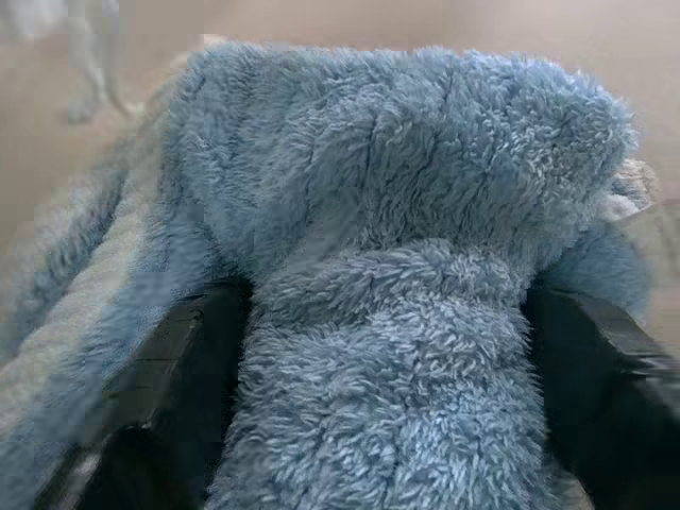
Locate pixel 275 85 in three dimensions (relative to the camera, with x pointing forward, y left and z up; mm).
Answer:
(86, 12, 35)

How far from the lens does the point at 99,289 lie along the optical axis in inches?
3.28

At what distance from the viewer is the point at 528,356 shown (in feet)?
0.257

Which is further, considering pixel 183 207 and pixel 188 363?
pixel 183 207

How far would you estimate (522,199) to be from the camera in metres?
0.074

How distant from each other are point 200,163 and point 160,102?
2.1cm

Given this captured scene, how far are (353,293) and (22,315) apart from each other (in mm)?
76

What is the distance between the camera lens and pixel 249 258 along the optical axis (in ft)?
0.277

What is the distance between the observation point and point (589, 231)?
7.9 cm

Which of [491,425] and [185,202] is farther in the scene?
[185,202]

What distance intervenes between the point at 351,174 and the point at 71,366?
0.201ft

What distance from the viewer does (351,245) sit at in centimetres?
7.6

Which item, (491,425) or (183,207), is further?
(183,207)

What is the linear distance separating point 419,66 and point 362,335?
1.98 inches

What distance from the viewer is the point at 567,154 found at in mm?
75

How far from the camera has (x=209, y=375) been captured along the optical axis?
0.070 metres

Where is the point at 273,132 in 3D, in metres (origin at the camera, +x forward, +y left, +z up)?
(0.084, 0.012, 0.025)

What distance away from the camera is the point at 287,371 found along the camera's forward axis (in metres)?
0.070

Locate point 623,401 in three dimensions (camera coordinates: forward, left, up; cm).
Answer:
(6.2, -4.3, -2.2)
